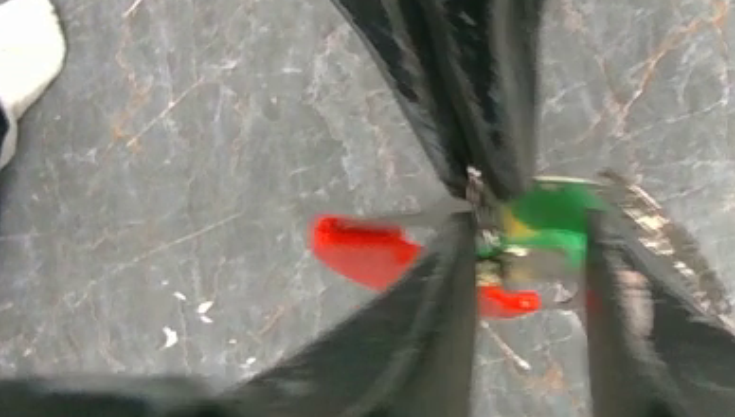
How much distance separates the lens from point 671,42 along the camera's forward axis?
411 mm

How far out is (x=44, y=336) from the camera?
0.52 meters

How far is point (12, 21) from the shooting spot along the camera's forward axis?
56.0 centimetres

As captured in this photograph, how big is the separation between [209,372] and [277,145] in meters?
0.13

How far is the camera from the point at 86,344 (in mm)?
513

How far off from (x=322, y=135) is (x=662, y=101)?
19.2cm

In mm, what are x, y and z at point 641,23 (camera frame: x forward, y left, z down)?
(419, -147, -99)

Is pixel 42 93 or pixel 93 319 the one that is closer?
pixel 93 319

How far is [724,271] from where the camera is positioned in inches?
14.92

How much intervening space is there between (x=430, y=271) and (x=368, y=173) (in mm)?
344

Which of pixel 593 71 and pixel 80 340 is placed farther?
pixel 80 340

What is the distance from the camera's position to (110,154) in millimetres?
536

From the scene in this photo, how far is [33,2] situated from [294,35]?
180 millimetres

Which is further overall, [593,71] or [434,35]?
[593,71]

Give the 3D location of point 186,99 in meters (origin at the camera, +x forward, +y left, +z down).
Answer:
(0.523, 0.106, -0.067)

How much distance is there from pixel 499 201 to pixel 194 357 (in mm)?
374

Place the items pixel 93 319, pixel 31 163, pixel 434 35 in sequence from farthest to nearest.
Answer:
1. pixel 31 163
2. pixel 93 319
3. pixel 434 35

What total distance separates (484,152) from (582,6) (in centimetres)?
34.3

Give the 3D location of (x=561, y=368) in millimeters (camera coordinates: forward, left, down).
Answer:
(402, -96, 79)

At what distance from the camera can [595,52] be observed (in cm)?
42.6

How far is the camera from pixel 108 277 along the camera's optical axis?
51.6cm

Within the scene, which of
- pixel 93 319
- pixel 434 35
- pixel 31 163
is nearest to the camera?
pixel 434 35

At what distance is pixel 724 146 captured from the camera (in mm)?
389
